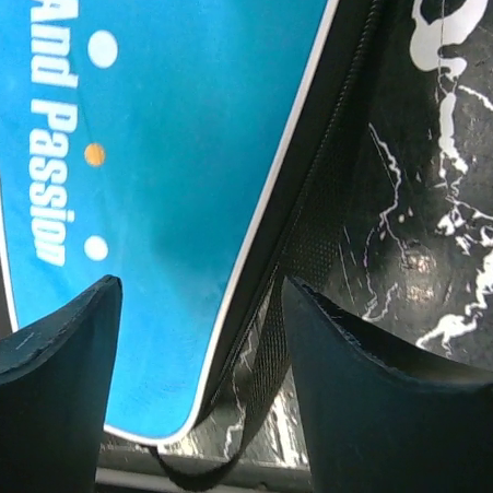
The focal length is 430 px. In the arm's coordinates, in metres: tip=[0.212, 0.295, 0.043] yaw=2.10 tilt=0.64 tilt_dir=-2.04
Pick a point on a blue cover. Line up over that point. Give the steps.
Blue cover: at (172, 69)
Spot straight below the gripper: (215, 277)
Offset right in the image: about -0.016 m
Offset up in the image: about 0.073 m
Image right, in the arm's axes = (cos(yaw), sin(yaw)) = (cos(2.10), sin(2.10)) = (-0.505, 0.863)
Image up, in the arm's axes = (-sin(yaw), cos(yaw)) = (-0.863, -0.505)
Move = offset right * image right + offset up * image up = -0.016 * (-0.505, 0.863) + 0.073 * (-0.863, -0.505) = (-0.055, -0.051) m
Goal = tip + move = (0.212, 0.295) + (-0.055, -0.051) = (0.157, 0.244) m
Distance to move = sqrt((-0.055)^2 + (-0.051)^2) = 0.075 m
Lined up to begin with (within 0.02 m)? 0.075 >= 0.02, so no
